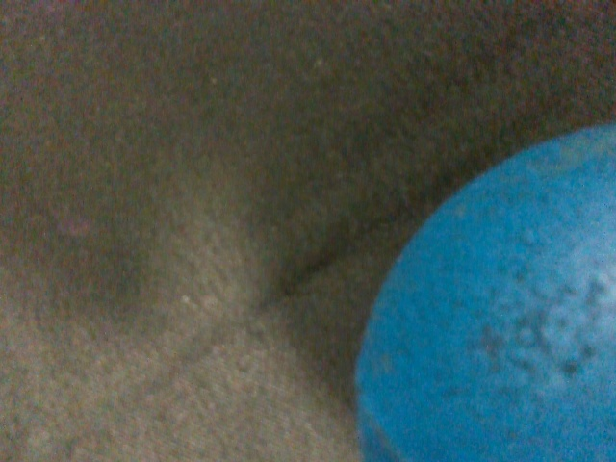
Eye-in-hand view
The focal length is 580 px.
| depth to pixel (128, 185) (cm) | 9 |
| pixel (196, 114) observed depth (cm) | 9 |
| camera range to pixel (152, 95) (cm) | 9 |
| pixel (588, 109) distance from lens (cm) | 9 |
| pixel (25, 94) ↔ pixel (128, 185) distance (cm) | 2 |
